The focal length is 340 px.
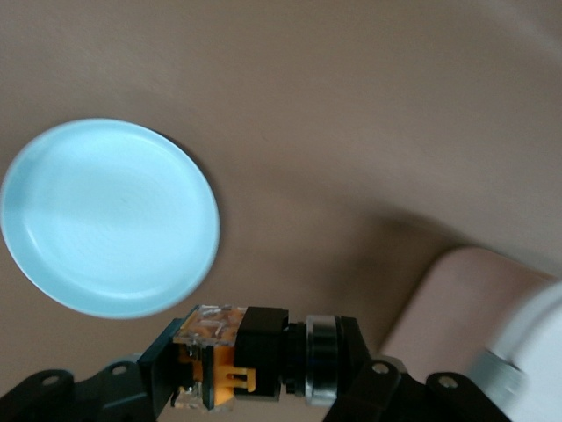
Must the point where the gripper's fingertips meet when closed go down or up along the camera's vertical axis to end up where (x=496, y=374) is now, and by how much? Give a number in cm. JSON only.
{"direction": "down", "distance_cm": 5.1}

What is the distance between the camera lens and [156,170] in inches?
12.34

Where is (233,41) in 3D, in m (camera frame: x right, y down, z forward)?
(-0.045, -0.153, 0.300)

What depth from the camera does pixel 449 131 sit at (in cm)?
34.9

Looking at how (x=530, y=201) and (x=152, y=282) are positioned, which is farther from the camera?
(x=530, y=201)

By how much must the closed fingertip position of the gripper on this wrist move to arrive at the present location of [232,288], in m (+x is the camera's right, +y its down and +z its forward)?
(-0.044, 0.016, 0.197)

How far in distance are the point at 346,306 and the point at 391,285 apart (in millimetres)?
57

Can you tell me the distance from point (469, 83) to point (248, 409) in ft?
1.427

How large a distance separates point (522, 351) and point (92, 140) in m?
0.379

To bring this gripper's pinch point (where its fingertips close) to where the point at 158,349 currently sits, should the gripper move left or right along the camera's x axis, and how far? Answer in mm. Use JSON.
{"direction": "left", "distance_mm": 36}

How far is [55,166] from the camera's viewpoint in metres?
0.300

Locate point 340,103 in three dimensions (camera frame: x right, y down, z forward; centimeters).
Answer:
(5.4, -10.7, 32.7)

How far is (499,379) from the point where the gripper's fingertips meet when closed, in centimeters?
18.8

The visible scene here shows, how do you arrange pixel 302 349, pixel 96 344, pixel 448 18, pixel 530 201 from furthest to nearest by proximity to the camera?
pixel 530 201
pixel 96 344
pixel 448 18
pixel 302 349

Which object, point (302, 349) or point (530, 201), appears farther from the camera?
point (530, 201)

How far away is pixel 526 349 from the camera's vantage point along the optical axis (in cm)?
24.0

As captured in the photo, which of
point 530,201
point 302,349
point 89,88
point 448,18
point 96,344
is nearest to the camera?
point 302,349

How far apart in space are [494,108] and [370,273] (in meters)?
0.216

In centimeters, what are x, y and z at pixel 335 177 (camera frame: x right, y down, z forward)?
(5.3, -3.8, 34.5)

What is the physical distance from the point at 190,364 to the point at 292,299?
9.98 inches

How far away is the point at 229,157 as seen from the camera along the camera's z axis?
32.5 cm

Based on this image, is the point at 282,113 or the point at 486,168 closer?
the point at 282,113

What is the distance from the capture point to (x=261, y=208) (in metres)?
0.343

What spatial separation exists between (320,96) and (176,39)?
5.39 inches

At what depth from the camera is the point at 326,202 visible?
35.1 centimetres

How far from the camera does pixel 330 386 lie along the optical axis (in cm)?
12.5

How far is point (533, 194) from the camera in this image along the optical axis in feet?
1.253
